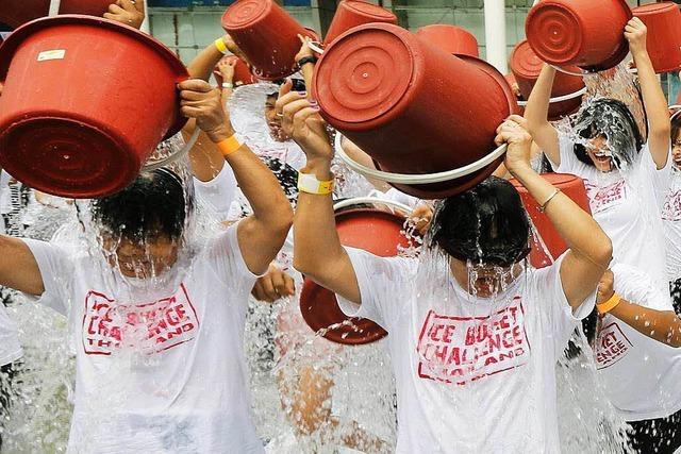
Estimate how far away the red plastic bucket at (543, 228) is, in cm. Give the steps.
Endpoints: (542, 173), (560, 255)
True size ≈ 22.5 cm
Size in the image = √((560 − 542)² + (255 − 173)²) = 84 px
Focal length ≈ 1930 px
Depth = focal length × true size / size in the image = 1930 × 22.5 / 84 = 517.0 cm
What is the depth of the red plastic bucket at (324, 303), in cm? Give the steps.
Endpoints: (368, 207), (336, 343)
True size ≈ 38.4 cm
Size in the image = √((368 − 336)² + (343 − 207)²) = 140 px
Depth = focal length × true size / size in the image = 1930 × 38.4 / 140 = 529.4 cm
